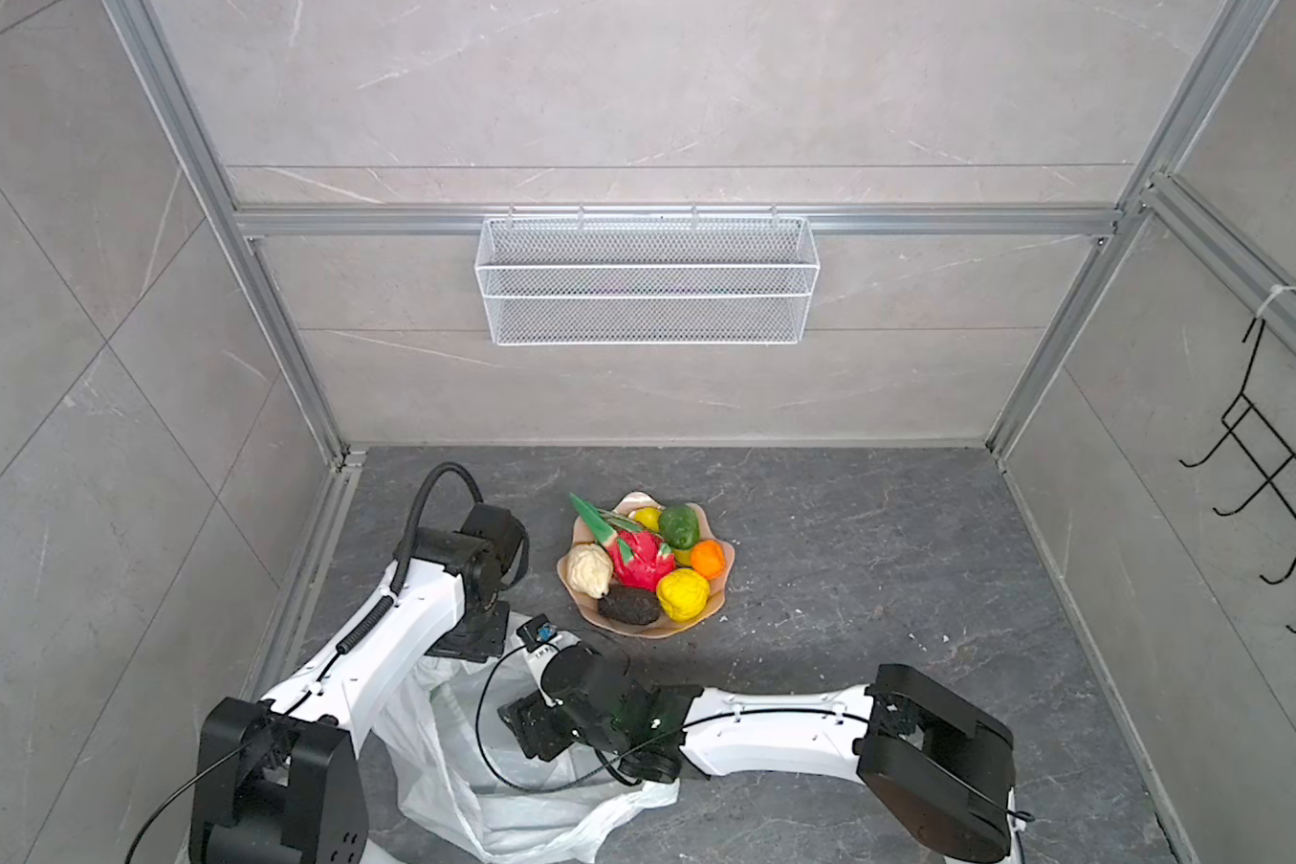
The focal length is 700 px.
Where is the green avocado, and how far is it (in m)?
(680, 520), 0.988 m
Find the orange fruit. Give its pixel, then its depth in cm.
(709, 556), 97.1 cm
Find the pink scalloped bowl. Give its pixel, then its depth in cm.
(641, 499), 106.7 cm
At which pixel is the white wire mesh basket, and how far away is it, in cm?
(537, 292), 95.2 cm
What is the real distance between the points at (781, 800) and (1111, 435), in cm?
70.2
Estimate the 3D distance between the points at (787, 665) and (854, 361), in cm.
50.5
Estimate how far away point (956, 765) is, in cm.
50.4
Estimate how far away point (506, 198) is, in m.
0.92
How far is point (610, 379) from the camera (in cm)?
115.8
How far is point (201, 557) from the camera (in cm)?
88.9
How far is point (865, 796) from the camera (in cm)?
85.6
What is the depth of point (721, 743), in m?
0.59
